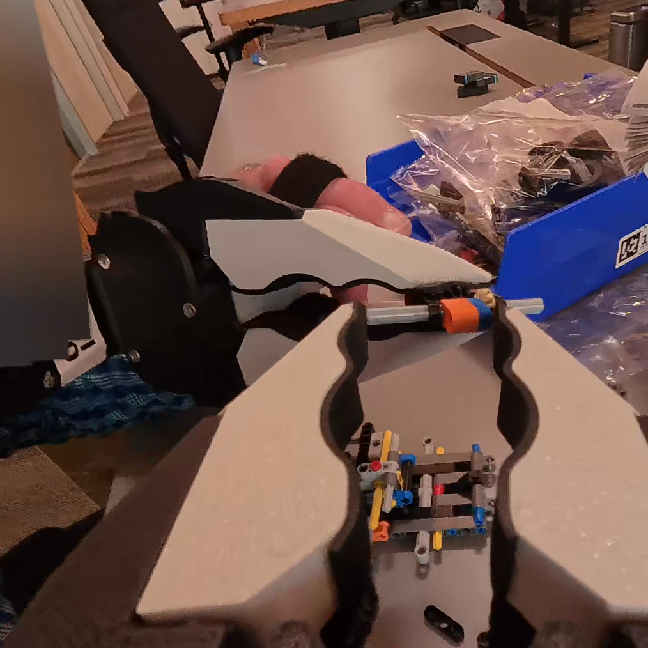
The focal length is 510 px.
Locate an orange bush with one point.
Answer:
(455,314)

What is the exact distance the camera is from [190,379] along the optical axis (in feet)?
0.745

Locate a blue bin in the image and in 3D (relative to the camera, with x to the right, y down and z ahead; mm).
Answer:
[615,223], at (226, -77, 363)

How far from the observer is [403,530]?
278mm

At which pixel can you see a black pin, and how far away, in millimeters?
[444,623], 239 millimeters

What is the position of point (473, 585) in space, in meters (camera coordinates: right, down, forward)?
(0.080, 0.140, 0.253)

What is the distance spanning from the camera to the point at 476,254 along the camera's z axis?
1.392 feet

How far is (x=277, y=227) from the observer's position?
18.3cm

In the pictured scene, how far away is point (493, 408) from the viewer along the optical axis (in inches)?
13.50

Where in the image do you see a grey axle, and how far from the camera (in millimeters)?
(396, 314), 154 millimeters

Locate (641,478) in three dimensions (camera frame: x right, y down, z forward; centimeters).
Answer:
(5.0, 2.4, 7.0)

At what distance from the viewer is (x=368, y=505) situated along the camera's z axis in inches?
11.89

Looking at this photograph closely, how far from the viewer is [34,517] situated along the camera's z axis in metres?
1.488

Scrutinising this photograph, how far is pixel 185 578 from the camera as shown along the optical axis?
6.9 cm
